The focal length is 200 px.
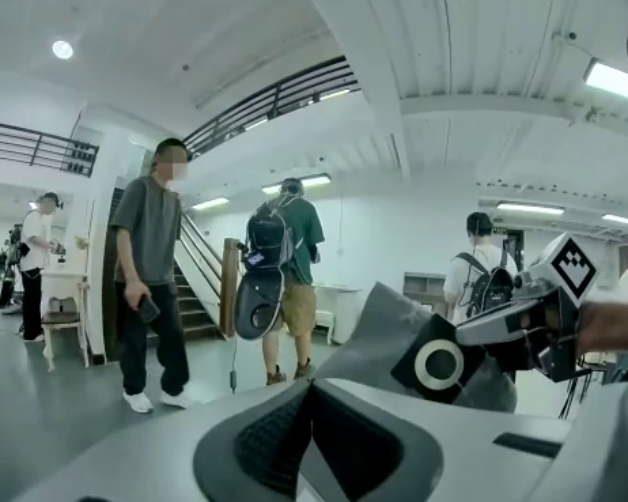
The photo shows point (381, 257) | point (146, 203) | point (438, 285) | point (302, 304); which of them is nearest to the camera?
point (146, 203)

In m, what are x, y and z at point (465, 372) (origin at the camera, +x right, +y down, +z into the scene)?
(0.176, 0.130, 0.179)

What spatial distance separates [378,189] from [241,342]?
9.112ft

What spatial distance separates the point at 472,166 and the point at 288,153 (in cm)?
247.8

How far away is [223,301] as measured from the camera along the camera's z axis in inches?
91.71

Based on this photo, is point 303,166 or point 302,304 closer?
point 302,304

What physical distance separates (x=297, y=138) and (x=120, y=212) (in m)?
1.97

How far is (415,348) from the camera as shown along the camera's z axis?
8.23 inches

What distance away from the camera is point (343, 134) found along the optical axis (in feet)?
7.09

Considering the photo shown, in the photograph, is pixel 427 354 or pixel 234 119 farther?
pixel 234 119

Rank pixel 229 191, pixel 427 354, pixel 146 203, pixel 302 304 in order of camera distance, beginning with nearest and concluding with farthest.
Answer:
pixel 427 354
pixel 146 203
pixel 302 304
pixel 229 191

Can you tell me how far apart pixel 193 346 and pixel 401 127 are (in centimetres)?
302.5

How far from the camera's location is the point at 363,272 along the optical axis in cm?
290.2

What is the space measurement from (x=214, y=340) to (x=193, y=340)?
0.23 meters

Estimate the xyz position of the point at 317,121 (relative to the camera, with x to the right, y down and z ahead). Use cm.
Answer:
(4.7, -140.6, 209.8)

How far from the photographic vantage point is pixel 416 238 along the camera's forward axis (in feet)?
8.64

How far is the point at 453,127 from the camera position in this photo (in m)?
1.87

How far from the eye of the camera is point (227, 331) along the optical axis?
226.5 centimetres

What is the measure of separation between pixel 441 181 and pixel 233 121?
3.27 meters

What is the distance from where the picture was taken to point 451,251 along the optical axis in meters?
2.41

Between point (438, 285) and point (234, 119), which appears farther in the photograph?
point (234, 119)

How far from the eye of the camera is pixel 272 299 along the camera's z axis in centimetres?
110.2

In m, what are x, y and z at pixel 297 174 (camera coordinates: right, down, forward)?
(-0.270, -1.261, 3.341)
